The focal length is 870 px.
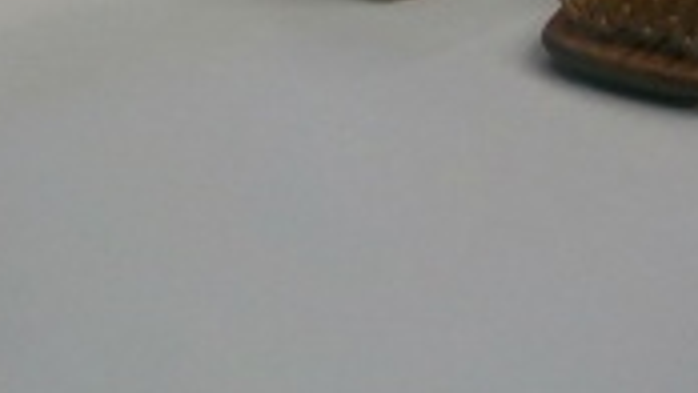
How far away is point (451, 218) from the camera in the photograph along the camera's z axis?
0.268 meters

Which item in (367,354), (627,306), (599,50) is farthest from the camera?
(599,50)

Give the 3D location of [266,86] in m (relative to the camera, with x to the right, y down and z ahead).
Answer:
(-0.032, -0.042, 0.330)

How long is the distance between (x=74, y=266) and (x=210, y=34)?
160 millimetres

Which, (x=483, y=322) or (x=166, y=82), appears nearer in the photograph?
(x=483, y=322)

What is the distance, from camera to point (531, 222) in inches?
10.59

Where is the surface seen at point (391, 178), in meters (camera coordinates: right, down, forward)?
(0.013, -0.006, 0.284)

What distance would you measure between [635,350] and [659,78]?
14.4cm

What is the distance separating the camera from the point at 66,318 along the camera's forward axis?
0.216 metres

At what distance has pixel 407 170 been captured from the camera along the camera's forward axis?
0.944ft

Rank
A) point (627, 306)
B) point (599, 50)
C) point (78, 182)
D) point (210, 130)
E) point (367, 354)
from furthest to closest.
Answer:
point (599, 50), point (210, 130), point (78, 182), point (627, 306), point (367, 354)

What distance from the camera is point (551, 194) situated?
283 millimetres

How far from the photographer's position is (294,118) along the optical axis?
0.310 metres

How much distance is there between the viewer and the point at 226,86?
327mm

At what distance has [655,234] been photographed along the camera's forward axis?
270mm

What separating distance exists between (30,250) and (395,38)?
0.639 ft

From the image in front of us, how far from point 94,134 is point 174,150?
0.095 feet

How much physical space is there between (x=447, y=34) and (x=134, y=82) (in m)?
0.142

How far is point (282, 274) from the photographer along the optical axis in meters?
0.238

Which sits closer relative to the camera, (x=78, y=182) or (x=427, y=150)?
(x=78, y=182)

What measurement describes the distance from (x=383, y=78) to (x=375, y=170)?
0.069 metres

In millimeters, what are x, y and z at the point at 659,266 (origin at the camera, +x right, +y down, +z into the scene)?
(90, 20, 257)
